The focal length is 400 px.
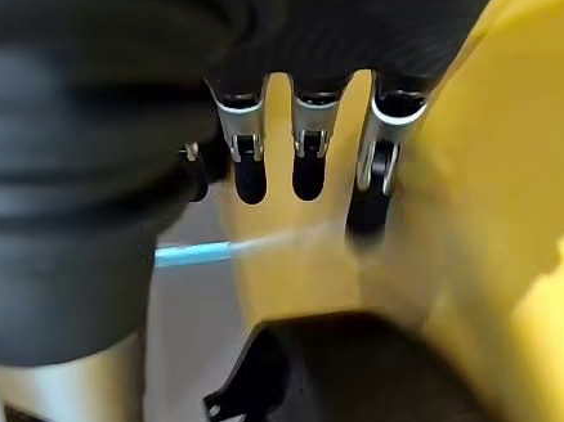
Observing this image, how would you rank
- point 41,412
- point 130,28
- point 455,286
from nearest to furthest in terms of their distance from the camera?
point 130,28
point 41,412
point 455,286

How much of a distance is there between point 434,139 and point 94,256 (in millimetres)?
141

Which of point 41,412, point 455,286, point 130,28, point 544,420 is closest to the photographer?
point 130,28

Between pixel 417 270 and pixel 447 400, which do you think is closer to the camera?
pixel 447 400

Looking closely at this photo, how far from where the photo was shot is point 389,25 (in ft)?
0.252

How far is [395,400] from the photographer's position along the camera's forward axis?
0.388ft

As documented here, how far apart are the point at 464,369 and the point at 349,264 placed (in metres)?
0.066

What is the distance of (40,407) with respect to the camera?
0.073 metres

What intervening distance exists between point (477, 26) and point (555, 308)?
4.34 inches

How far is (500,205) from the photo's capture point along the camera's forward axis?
0.143 metres

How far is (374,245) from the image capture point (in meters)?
0.181

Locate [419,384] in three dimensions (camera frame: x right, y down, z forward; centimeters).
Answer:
(4.4, 5.6, 12.5)

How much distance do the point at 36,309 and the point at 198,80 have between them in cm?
4.2

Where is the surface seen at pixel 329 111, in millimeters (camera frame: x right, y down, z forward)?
(15, -30, 132)

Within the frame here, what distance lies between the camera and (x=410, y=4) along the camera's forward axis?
7.2 centimetres

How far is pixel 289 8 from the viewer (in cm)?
6.6

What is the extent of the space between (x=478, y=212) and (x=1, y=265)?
0.141 metres

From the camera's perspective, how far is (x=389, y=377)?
12.6 cm

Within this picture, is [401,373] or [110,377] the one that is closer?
[110,377]

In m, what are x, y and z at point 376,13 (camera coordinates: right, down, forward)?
(0.016, -0.033, 0.074)

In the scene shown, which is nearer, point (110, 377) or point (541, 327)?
point (110, 377)

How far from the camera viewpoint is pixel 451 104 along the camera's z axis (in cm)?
16.6

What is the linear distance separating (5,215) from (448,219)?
140mm
